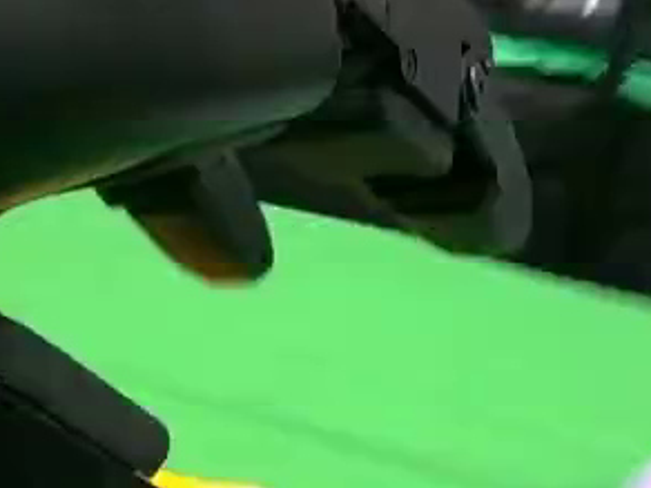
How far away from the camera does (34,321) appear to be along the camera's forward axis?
44.7 centimetres

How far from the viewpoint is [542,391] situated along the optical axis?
41.8cm

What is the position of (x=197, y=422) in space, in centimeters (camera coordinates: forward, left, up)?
(36.0, 5.3, -7.4)

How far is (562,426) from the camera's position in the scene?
15.10 inches

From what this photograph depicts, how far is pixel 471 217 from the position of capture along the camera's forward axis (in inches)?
7.45

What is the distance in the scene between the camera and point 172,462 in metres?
0.33

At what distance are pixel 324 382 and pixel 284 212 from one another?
291 mm

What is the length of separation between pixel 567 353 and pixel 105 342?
240mm

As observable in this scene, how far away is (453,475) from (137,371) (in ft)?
0.51

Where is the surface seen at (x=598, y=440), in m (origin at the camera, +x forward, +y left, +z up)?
(0.374, -0.120, -0.086)

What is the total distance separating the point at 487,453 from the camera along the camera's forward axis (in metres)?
0.35

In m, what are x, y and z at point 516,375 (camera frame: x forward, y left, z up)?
(0.433, -0.095, -0.066)

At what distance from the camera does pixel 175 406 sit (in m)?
0.37

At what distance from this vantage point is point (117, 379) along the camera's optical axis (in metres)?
0.39

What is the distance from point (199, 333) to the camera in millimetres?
448
